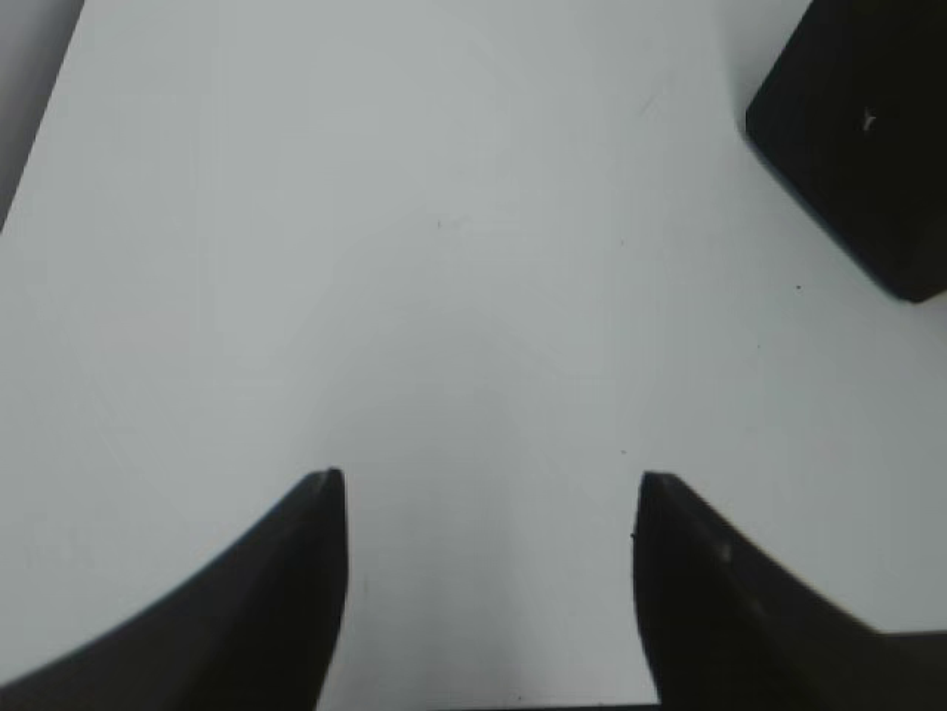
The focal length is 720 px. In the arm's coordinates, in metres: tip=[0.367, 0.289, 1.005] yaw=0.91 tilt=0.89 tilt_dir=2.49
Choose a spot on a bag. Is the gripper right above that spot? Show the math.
Bag: at (858, 134)
Going straight down, the gripper lands at: (488, 672)
Offset right in the picture: about 0.182 m
Offset up in the picture: about 0.235 m
Picture right, in the arm's axes = (cos(yaw), sin(yaw)) = (cos(0.91), sin(0.91)) = (0.614, 0.790)
Picture up, in the arm's axes = (-sin(yaw), cos(yaw)) = (-0.790, 0.614)
Move = offset right * picture right + offset up * picture up = 0.182 * (0.614, 0.790) + 0.235 * (-0.790, 0.614) = (-0.074, 0.288) m
New position = tip + move = (0.367, 0.289) + (-0.074, 0.288) = (0.293, 0.577) m
Distance to move = sqrt((-0.074)^2 + 0.288^2) = 0.297 m
Lined up (within 0.02 m)? 0.297 >= 0.02, so no
